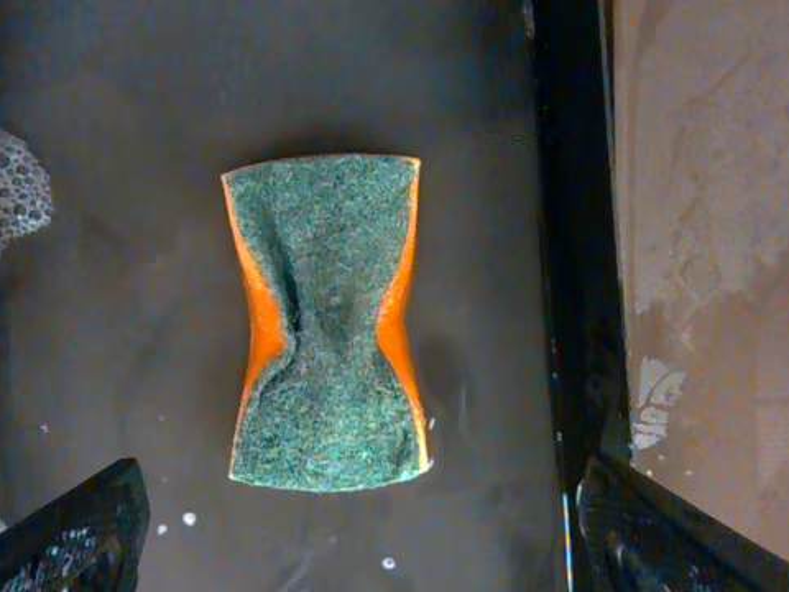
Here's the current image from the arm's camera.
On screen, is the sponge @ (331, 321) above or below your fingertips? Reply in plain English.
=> The sponge @ (331, 321) appears above the fingertips in the camera image.
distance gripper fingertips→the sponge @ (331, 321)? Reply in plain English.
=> It's 2.2 inches.
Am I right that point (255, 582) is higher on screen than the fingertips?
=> No.
